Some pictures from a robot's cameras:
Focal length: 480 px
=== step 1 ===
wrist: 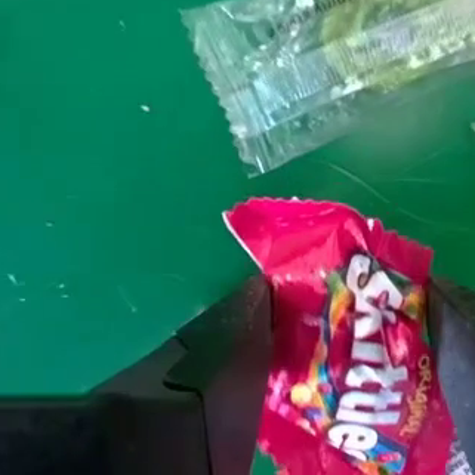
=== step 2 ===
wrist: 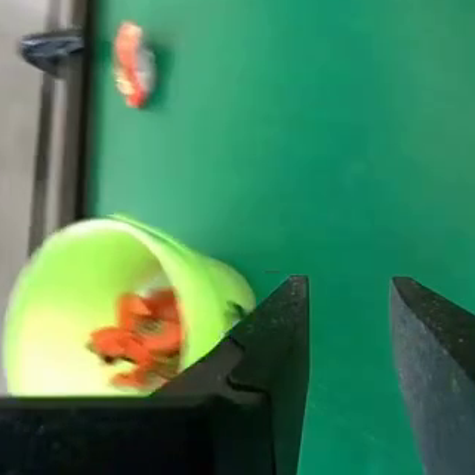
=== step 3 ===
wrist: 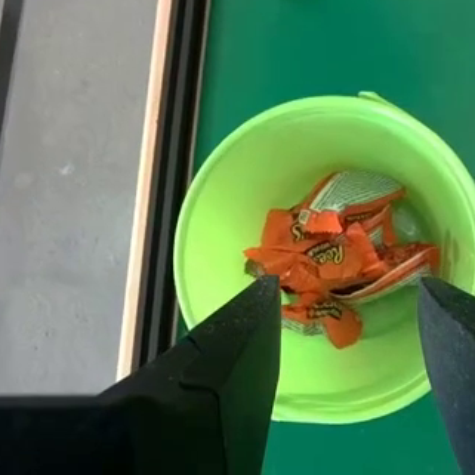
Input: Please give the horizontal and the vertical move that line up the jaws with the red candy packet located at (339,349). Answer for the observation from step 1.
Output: left 0.3 cm; down 0.5 cm
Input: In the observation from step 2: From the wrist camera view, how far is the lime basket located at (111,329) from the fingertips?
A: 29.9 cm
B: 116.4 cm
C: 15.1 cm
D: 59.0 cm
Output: A
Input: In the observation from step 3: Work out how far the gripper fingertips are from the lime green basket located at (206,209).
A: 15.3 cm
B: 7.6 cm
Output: A
